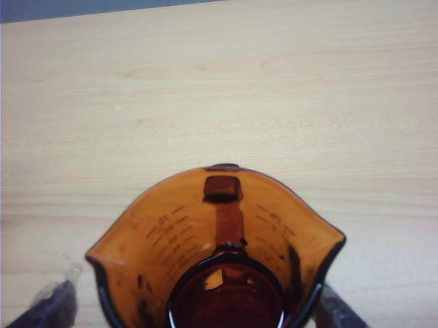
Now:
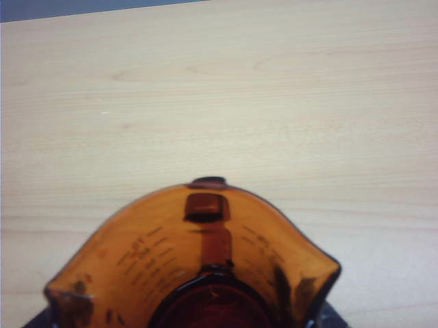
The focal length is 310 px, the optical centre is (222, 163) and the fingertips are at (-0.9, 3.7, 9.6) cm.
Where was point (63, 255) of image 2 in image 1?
[86, 237]
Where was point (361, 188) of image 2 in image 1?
[364, 179]
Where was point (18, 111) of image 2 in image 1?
[35, 106]
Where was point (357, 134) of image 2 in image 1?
[360, 129]
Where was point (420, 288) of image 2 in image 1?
[420, 269]
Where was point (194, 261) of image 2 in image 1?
[210, 239]
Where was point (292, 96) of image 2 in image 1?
[297, 94]
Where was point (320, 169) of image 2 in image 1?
[325, 162]
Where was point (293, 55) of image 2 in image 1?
[298, 54]
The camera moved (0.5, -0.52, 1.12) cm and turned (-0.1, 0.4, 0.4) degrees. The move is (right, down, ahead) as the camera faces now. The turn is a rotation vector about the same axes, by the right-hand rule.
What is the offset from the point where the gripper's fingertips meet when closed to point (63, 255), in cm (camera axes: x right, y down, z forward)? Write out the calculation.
Match in image 1: (86, 237)
Lens distortion: small
Corrected for the turn = (86, 237) rotated by (0.1, -0.4, -0.4) degrees = (84, 238)
Parallax in x = 84 - 63 = 21 px
Pixels from centre = 84 - 222 = -138 px
Depth = (focal length · move right - pixels from centre · move ahead) / parallax = (310 · 0.5 - (-138) · 1.12) / 21 = (155 - (-154.56)) / 21 = 309.56 / 21 = 14.7 cm
Right of the camera = (x - centre x) · depth / focal length = (63 - 222) · 14.7 / 310 = -7.5 cm
Down from the camera = (y - centre y) · depth / focal length = (255 - 163) · 14.7 / 310 = 4.4 cm
From the fingertips = (right, down, depth) - fingertips = (-7.5, 4.4, 14.7) - (-0.9, 3.7, 9.6) = (-6.6, 0.7, 5.1) cm
Between the fingers? no
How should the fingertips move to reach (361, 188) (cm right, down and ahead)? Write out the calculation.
Match in image 1: (364, 179)
Lens distortion: small
Corrected for the turn = (364, 179) rotated by (0.1, -0.4, -0.4) degrees = (361, 177)
Parallax in y = 177 - 188 = -11 px
Pixels from centre = 177 - 163 = 14 px
Depth = (focal length · move down - pixels from centre · move ahead) / parallax = (310 · (-0.52) - 14 · 1.12) / (-11) = (-161.2 - 15.68) / (-11) = -176.88 / (-11) = 16.1 cm
Right of the camera = (x - centre x) · depth / focal length = (361 - 222) · 16.1 / 310 = 7.2 cm
Down from the camera = (y - centre y) · depth / focal length = (188 - 163) · 16.1 / 310 = 1.3 cm
From the fingertips = (right, down, depth) - fingertips = (7.2, 1.3, 16.1) - (-0.9, 3.7, 9.6) = (8.1, -2.4, 6.5) cm
Between the fingers? no
